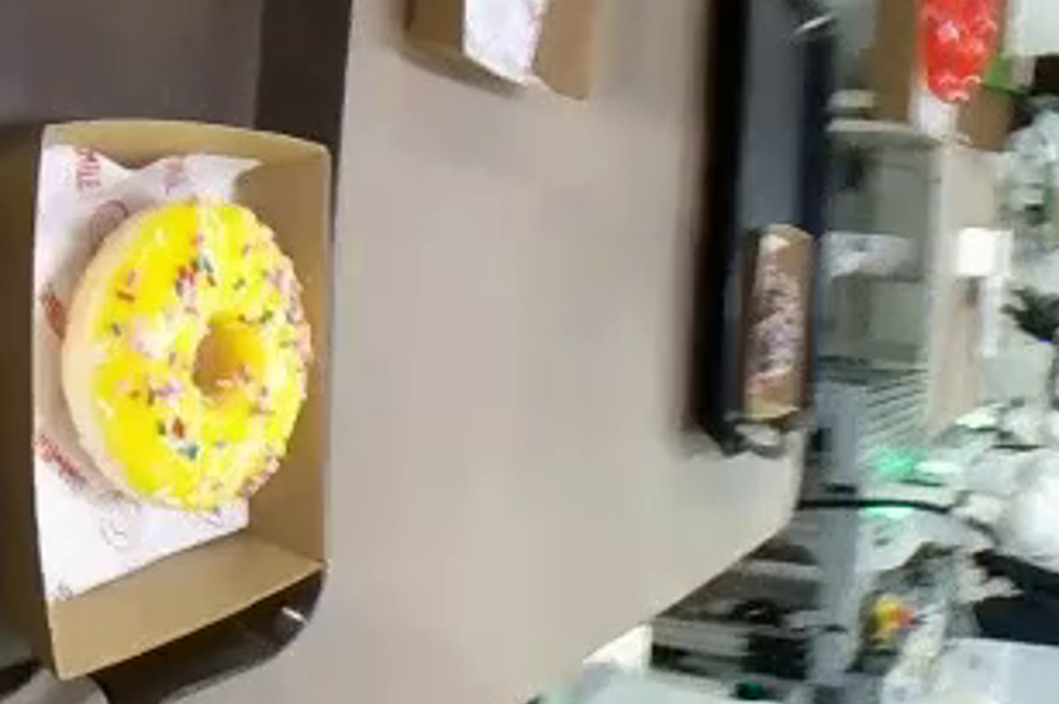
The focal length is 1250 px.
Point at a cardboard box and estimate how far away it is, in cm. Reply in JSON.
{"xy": [174, 598], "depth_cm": 36.7}
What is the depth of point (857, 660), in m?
2.71
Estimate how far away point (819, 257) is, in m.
1.10
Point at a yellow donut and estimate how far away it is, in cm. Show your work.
Location: (181, 333)
Edges: (186, 205), (186, 509)
Apparent size = 509 - 205 = 304 px
Actual size ≈ 8.7 cm
Depth = focal length × actual size / apparent size = 1250 × 8.7 / 304 = 35.8 cm
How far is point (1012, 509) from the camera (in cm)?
281.8
